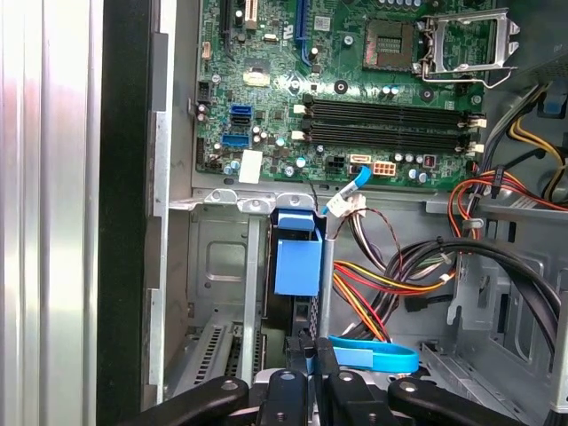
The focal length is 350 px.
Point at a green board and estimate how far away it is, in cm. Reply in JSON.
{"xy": [279, 82], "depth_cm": 29.3}
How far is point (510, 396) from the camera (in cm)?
24.9
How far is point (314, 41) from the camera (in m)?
0.292
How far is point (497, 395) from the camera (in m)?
0.254
